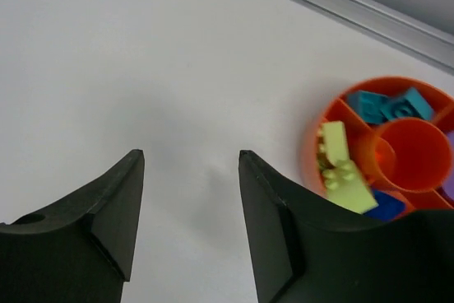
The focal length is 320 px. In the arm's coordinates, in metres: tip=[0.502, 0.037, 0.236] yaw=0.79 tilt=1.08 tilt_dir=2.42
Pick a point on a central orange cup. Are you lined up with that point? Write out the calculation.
Central orange cup: at (405, 156)
Going straight down, the gripper lands at: (216, 173)
Offset right in the picture ≈ 0.195 m
Offset up in the picture ≈ 0.013 m
Picture right, in the arm's axes = (cos(yaw), sin(yaw)) = (cos(0.79), sin(0.79)) = (0.704, 0.710)
Picture up, in the arm's axes = (-sin(yaw), cos(yaw)) = (-0.710, 0.704)
Move = offset right × picture right + offset up × picture up = 0.195 × (0.704, 0.710) + 0.013 × (-0.710, 0.704) = (0.128, 0.148) m
Target = tip + move = (0.502, 0.037) + (0.128, 0.148) = (0.630, 0.185) m
Length of the move = √(0.128² + 0.148²) = 0.196 m
Lined up (within 0.02 m)? 0.196 ≥ 0.02, so no
